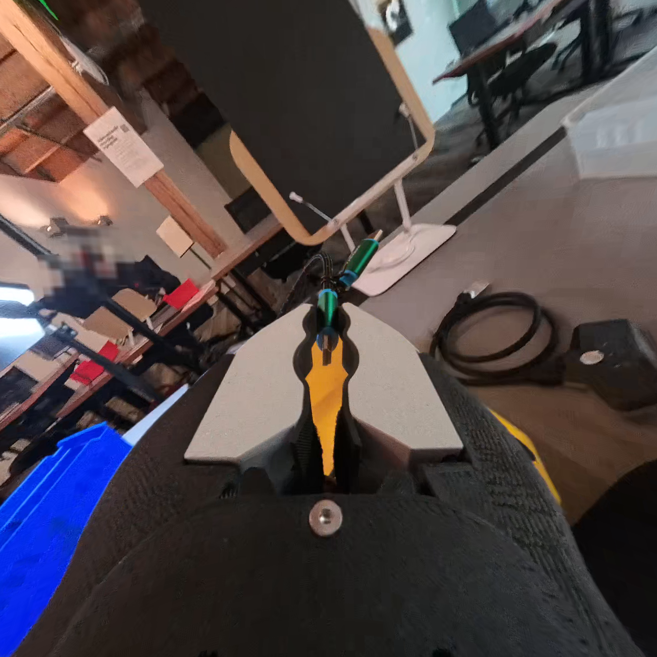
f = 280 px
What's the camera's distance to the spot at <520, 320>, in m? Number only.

0.336

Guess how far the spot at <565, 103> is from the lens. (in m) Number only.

0.701

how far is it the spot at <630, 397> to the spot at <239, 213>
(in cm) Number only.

254.3

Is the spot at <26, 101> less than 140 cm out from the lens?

No.

